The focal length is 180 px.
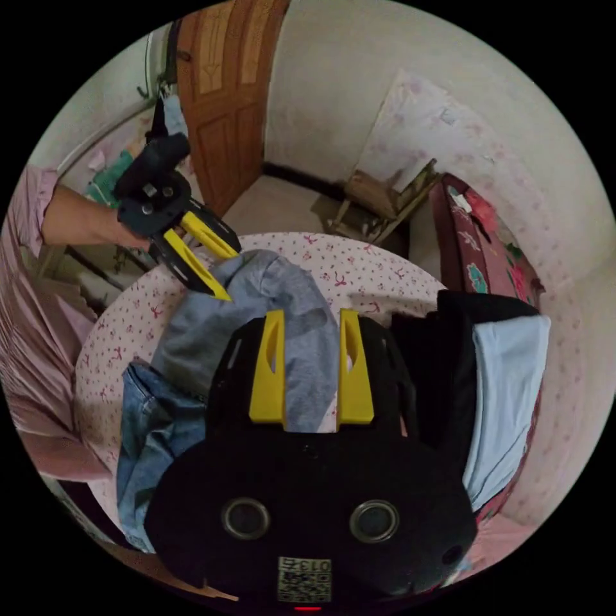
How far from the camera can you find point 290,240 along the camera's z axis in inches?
15.56

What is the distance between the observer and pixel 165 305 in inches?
11.94

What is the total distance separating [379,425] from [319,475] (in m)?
0.03

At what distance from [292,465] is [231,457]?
0.02 meters

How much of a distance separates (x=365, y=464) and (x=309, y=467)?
1.7cm

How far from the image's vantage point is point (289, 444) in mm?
47

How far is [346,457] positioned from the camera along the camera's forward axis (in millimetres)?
43

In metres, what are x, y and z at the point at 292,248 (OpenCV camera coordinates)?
(-0.037, -0.148, 0.390)

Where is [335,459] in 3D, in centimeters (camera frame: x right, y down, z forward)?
(0.8, 4.3, 4.3)

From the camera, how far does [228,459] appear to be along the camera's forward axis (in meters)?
0.04

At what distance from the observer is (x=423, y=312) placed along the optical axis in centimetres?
41.5

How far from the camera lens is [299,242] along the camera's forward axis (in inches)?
15.61

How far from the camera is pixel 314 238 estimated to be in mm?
395

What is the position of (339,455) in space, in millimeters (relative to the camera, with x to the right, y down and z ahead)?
(9, 42, 44)

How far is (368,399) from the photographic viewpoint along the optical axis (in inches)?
2.57
